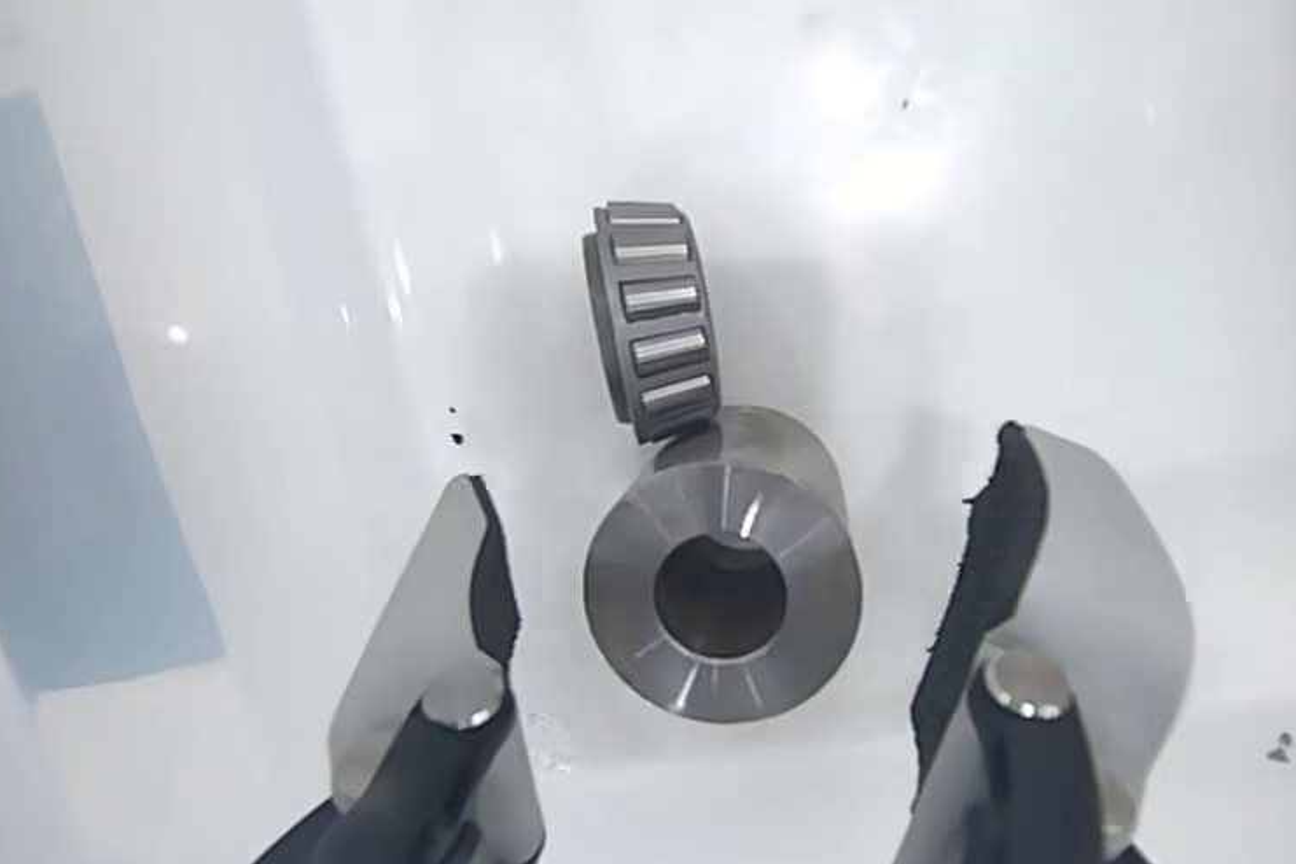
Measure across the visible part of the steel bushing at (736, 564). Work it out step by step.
True span: about 3.7 cm
Endpoints: (584, 600), (850, 538)
Span in the image = sqrt((850 - 584)^2 + (600 - 538)^2) = 273 px
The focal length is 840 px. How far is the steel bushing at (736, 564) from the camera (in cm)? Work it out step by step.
Distance from the camera = focal length * true span / span in the image = 840 * 3.7 / 273 = 11.4 cm
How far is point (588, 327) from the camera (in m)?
0.154
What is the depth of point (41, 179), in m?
0.158
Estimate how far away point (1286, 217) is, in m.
0.135
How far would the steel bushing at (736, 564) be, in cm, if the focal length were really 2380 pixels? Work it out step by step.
Distance from the camera = focal length * true span / span in the image = 2380 * 3.7 / 273 = 32.3 cm
